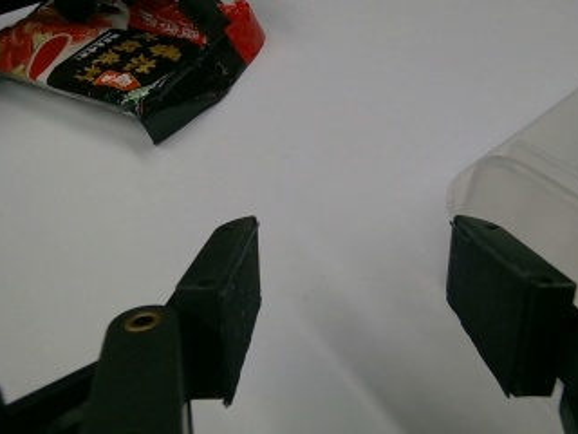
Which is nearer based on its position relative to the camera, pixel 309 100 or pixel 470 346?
pixel 470 346

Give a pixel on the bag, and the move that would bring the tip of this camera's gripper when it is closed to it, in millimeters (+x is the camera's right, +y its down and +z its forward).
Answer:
(120, 55), offset (-145, -128, 194)

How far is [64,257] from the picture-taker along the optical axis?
0.22 m

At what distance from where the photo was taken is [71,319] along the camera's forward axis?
0.20 meters

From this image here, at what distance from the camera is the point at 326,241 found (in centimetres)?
19.9

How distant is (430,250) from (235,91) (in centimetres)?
18.8

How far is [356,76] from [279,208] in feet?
0.43

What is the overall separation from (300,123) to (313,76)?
54 mm

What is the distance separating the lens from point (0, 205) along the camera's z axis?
254 mm

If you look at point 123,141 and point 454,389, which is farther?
point 123,141

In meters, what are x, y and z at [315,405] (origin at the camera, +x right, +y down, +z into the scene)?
(0.010, 0.073, 0.152)

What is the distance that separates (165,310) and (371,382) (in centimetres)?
11.1

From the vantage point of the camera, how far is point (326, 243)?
0.651 feet

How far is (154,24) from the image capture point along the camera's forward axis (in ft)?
1.05

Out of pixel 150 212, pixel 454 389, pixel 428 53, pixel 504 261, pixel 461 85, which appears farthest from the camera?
pixel 428 53

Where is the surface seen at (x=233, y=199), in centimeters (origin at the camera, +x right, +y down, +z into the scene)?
(-3.1, -1.0, 22.7)

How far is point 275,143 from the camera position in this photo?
0.25 metres

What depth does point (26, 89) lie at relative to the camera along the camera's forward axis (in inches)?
13.33
